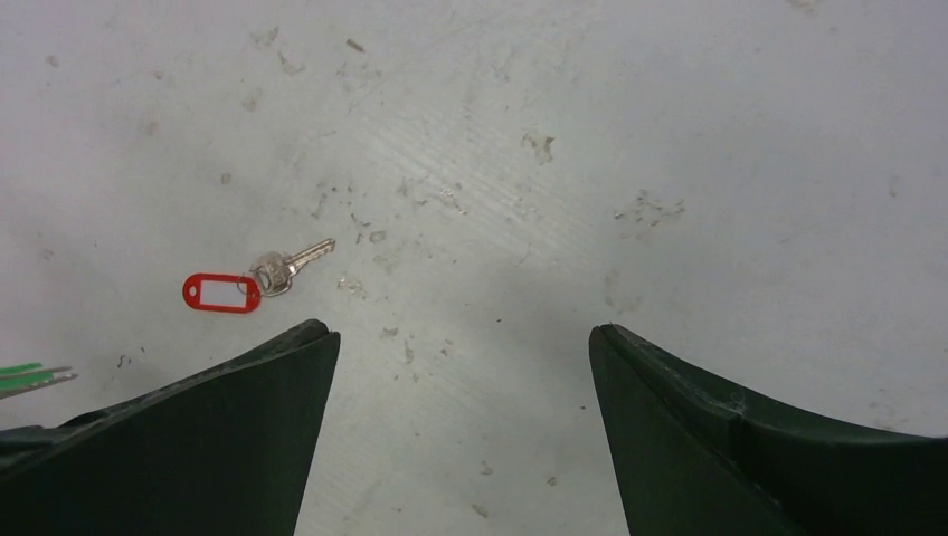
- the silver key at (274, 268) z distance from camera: 28.6 centimetres
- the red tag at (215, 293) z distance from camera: 28.9 centimetres
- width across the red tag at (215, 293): 2.2 centimetres
